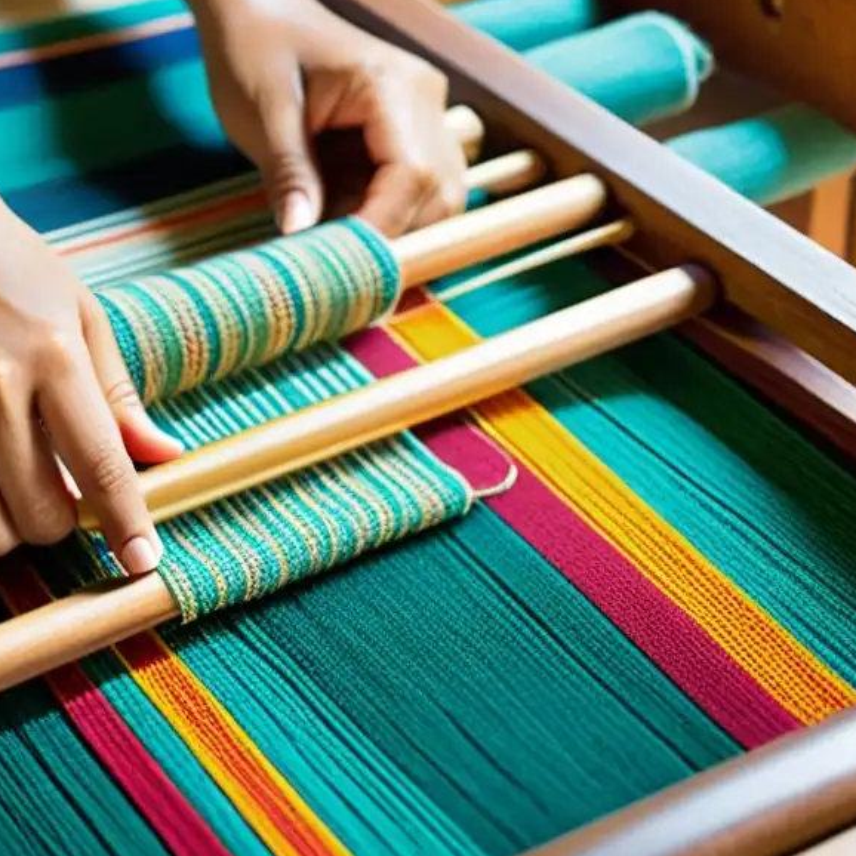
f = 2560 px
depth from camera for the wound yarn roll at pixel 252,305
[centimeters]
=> It's about 105.4 cm away.
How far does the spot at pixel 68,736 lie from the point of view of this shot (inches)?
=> Approximately 37.2 in.
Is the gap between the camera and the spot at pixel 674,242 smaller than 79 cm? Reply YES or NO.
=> NO.
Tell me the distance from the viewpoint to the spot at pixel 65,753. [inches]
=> I'd say 37.0 in.
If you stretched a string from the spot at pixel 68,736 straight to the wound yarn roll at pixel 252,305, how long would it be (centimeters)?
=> I'd say 20.8 cm.
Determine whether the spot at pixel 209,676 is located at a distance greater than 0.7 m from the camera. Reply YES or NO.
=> YES.
